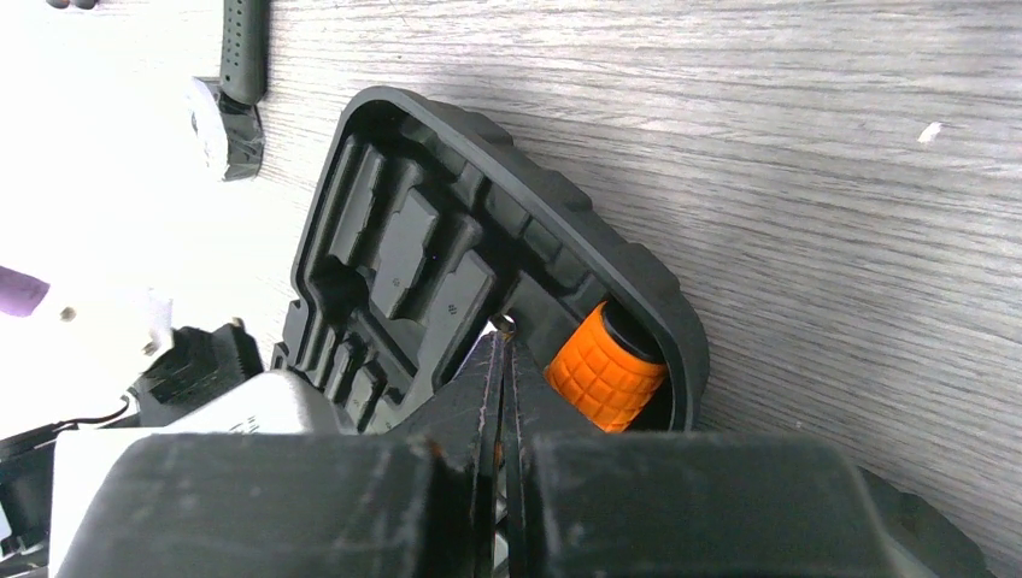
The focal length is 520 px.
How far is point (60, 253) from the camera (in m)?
0.628
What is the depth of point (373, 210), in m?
0.172
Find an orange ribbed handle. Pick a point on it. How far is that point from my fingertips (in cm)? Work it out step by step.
Where the fingertips would meet: at (503, 349), depth ~ 14.9 cm
Orange ribbed handle: at (605, 379), depth ~ 12.1 cm
Forward = object depth - fingertip depth = 12.1 - 14.9 = -2.8 cm
Right of the fingertips ~ 2.4 cm
Down from the fingertips ~ 0.4 cm
Total distance = sqrt(forward**2 + right**2 + down**2) = sqrt((-2.8)**2 + 2.4**2 + 0.4**2) = 3.7 cm
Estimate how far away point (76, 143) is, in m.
0.493
